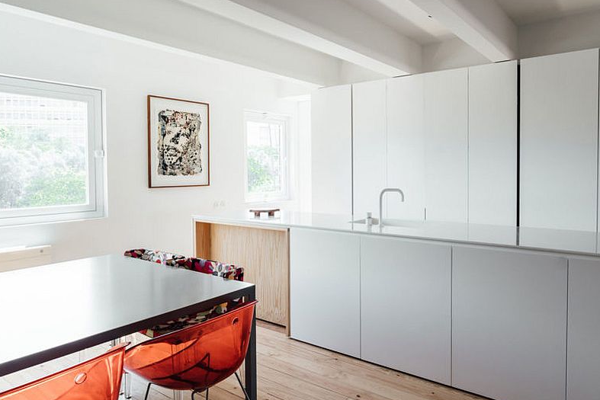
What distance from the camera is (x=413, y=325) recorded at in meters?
2.64

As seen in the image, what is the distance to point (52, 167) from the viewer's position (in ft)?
13.5

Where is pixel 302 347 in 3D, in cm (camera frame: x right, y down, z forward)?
(2, 108, 321)

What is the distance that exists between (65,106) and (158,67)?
1.00m

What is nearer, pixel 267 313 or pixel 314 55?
pixel 267 313

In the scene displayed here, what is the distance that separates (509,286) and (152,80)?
13.0 feet

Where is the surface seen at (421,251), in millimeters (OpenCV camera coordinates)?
(727, 309, 2573)

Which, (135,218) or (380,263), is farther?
(135,218)

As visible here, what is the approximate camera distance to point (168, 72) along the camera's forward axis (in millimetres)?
4832

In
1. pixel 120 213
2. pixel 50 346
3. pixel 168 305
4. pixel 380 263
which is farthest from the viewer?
pixel 120 213

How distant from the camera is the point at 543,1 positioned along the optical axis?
12.4 ft

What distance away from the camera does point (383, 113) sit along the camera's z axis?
474 centimetres

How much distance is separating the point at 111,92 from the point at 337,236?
2.76 m

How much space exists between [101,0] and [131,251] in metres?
1.76

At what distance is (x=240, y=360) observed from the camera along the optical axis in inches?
72.6

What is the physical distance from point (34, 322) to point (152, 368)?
0.43 metres

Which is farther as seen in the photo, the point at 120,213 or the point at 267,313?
the point at 120,213

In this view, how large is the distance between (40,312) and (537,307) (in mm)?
2220

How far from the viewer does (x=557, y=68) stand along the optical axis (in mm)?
3594

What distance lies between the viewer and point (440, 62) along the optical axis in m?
4.96

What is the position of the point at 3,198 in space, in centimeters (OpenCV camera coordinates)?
(-242, -1, 381)

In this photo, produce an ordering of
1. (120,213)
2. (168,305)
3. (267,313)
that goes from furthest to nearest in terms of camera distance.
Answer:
(120,213) → (267,313) → (168,305)

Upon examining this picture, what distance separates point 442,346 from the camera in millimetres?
2522
